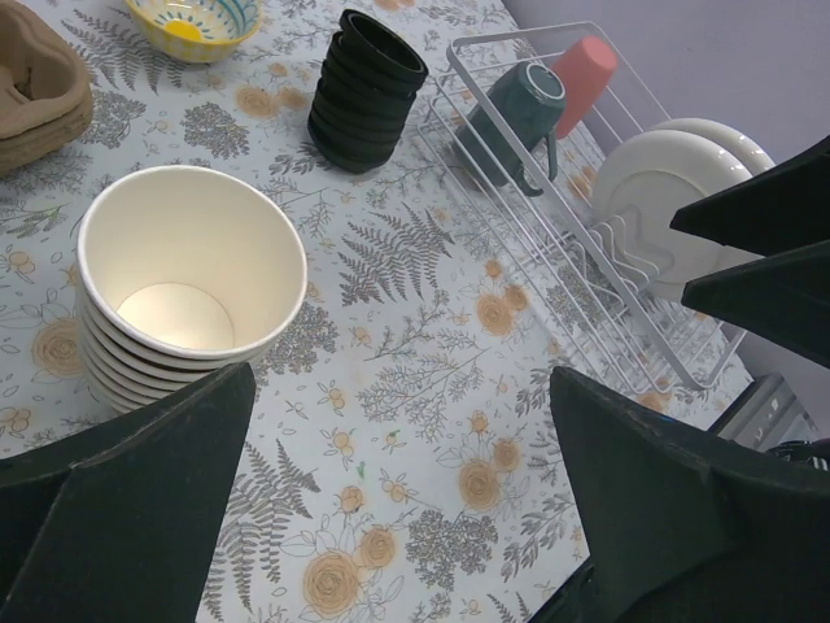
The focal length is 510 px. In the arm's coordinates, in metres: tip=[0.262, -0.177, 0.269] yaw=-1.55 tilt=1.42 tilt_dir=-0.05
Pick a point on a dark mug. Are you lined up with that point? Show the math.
Dark mug: pixel (528, 96)
Spot straight below the gripper: (232, 507)
Gap right in the image ≈ 0.184 m
Gap up in the image ≈ 0.367 m
Image right, in the arm's axes = (cos(yaw), sin(yaw)) = (cos(-1.55), sin(-1.55)) = (0.021, -1.000)
Image up, in the arm's axes = (-sin(yaw), cos(yaw)) = (1.000, 0.021)
Move = gap right · image right + gap up · image up = 0.184 · (0.021, -1.000) + 0.367 · (1.000, 0.021) = (0.371, -0.176) m
Goal = tip + move = (0.262, -0.177) + (0.371, -0.176) = (0.633, -0.353) m
Length of the move = √(0.371² + (-0.176)²) = 0.411 m
Lined up (within 0.02 m)? 0.411 ≥ 0.02, so no
